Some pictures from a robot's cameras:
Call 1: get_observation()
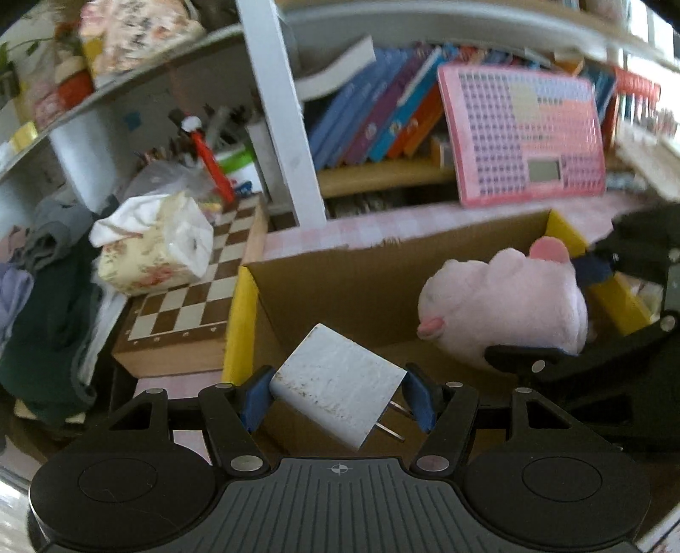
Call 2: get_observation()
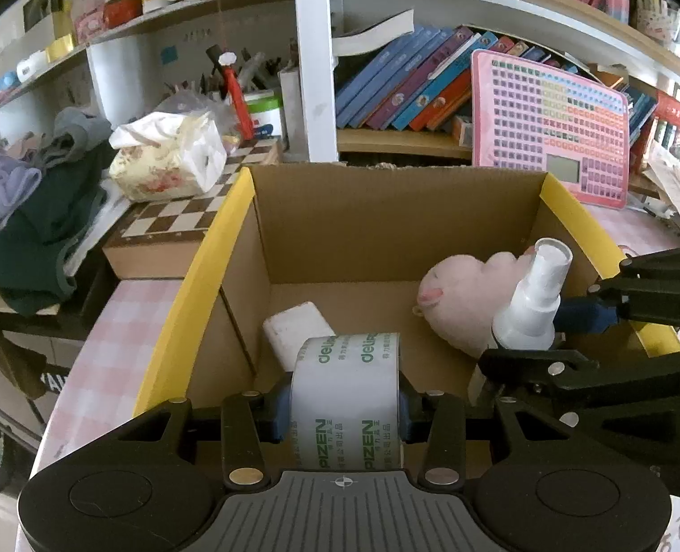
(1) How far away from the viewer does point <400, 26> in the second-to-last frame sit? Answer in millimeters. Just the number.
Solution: 446
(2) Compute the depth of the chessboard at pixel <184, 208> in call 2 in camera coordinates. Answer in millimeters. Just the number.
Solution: 328
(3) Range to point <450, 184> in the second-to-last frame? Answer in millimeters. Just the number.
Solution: 451
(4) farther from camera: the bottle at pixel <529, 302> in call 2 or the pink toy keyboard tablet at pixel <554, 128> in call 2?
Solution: pink toy keyboard tablet
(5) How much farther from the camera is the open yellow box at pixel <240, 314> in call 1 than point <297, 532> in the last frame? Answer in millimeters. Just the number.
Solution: 137
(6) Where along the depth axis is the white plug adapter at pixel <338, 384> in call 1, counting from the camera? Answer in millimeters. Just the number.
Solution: 131
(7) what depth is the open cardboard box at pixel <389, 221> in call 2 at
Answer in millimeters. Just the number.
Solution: 257
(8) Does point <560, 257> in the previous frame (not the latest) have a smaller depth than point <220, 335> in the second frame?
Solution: yes
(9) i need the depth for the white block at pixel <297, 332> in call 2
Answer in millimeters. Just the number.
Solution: 228
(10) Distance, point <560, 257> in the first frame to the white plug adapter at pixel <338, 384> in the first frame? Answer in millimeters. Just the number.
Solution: 125
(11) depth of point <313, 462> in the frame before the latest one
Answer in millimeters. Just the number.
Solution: 61
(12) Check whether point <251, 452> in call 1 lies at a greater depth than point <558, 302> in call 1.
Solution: no
